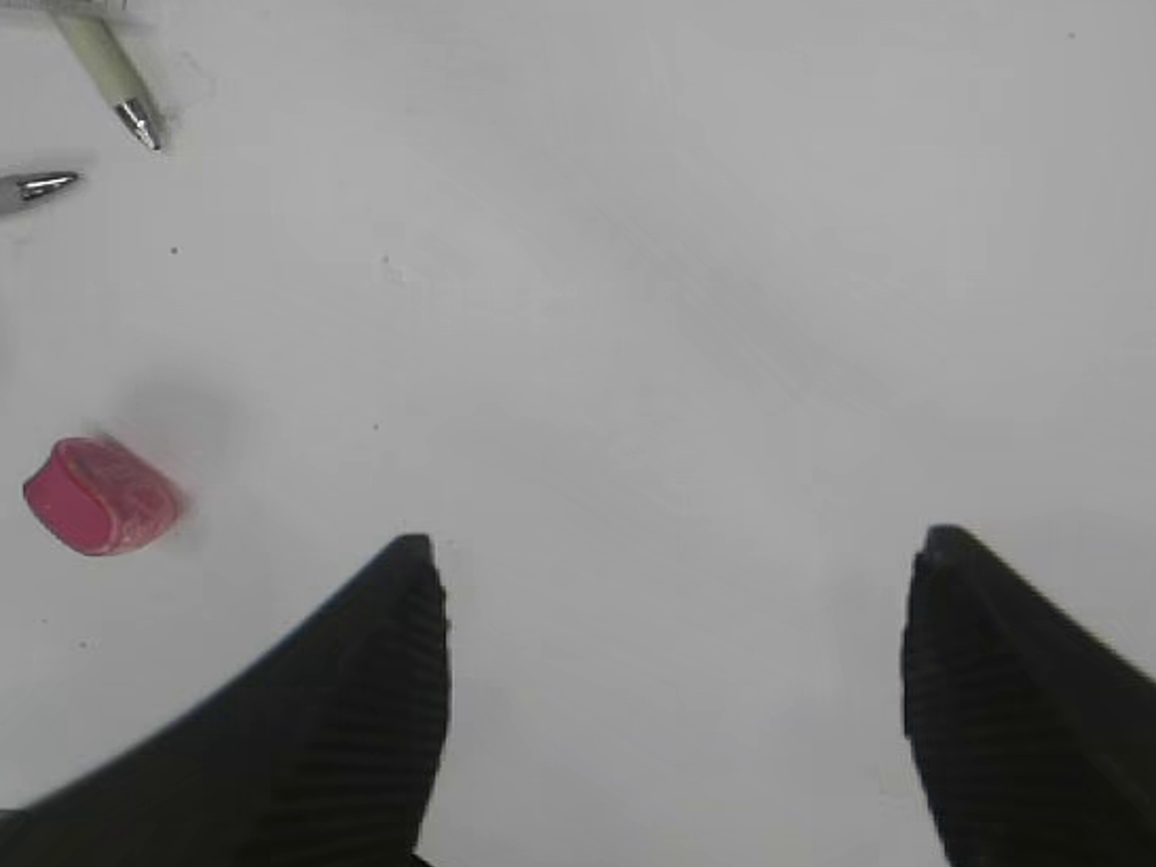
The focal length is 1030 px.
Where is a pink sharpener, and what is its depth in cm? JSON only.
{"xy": [98, 495], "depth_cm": 31.0}
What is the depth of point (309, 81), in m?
0.340
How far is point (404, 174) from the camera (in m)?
0.342
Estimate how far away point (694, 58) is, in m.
0.344
